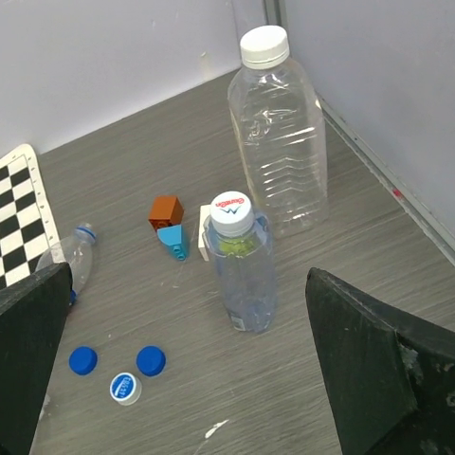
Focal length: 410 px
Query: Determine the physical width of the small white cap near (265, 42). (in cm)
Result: 3.9 cm wide.
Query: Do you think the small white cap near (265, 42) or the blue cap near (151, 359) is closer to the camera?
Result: Pretty sure it's the small white cap.
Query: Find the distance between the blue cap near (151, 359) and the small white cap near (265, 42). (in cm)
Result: Around 32.6 cm.
